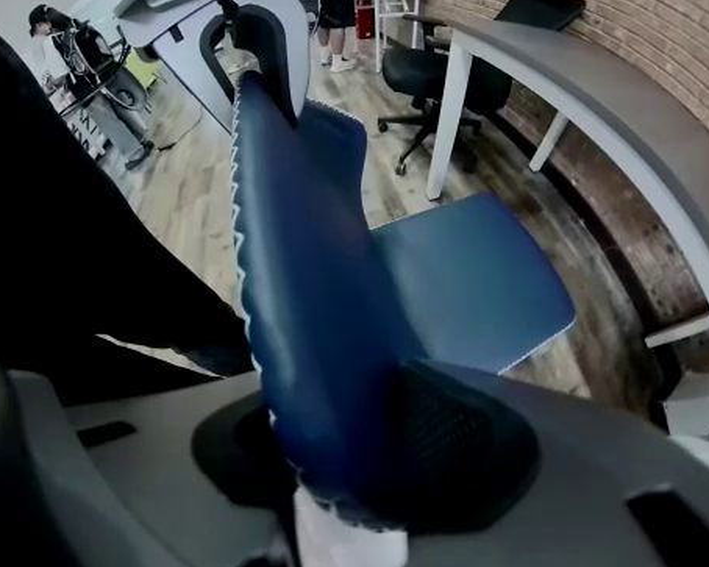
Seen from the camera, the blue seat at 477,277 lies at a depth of 17 inches.
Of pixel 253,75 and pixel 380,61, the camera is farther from pixel 380,61.
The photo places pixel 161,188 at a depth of 50 inches.
